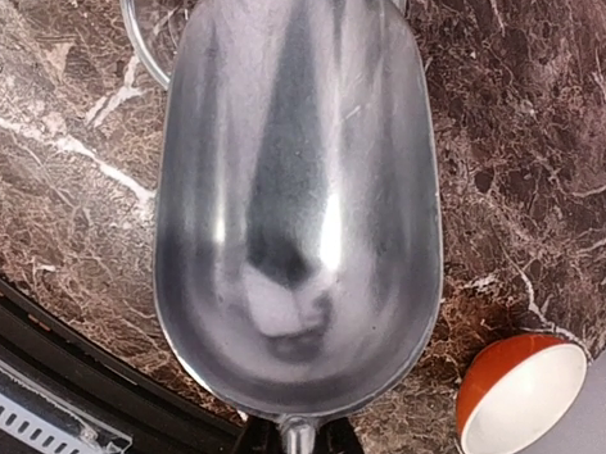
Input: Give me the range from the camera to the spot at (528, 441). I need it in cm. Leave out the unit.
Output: 31
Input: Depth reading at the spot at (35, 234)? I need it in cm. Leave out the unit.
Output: 21
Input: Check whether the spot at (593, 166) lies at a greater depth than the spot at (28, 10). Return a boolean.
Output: True
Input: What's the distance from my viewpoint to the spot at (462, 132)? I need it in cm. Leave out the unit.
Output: 25
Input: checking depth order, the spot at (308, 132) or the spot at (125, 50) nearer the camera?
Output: spot at (308, 132)
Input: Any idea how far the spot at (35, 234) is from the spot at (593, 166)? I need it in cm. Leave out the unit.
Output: 38
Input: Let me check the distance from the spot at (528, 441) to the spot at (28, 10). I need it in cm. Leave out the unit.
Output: 46
